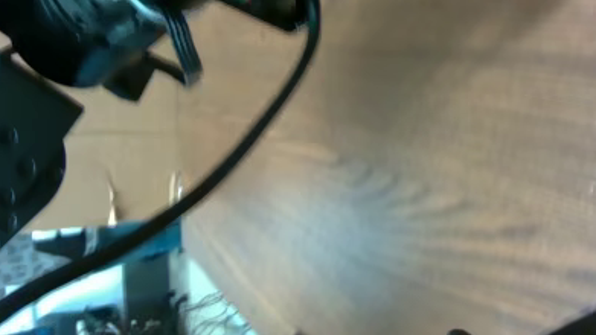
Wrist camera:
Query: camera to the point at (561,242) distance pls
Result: 25 cm.
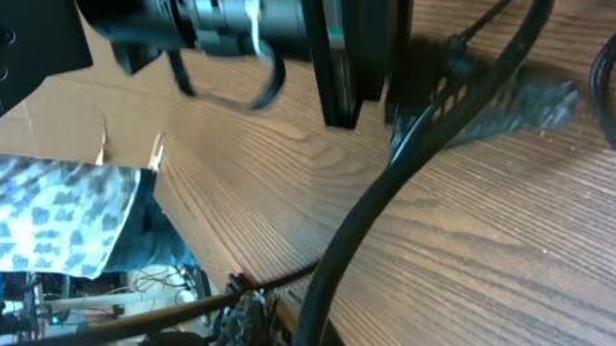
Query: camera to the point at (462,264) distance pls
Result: 32 cm.
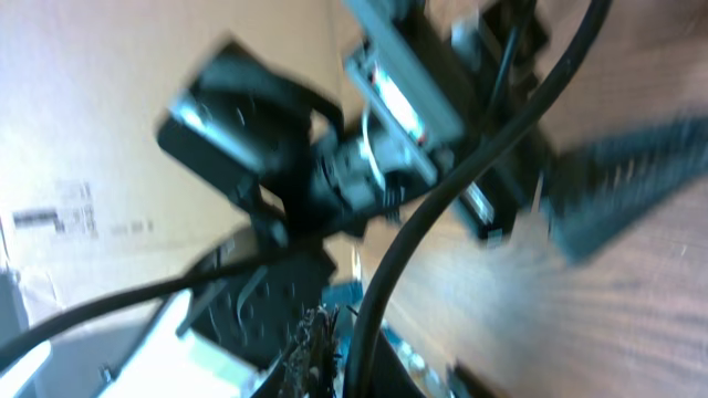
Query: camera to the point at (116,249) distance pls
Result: 71 cm.
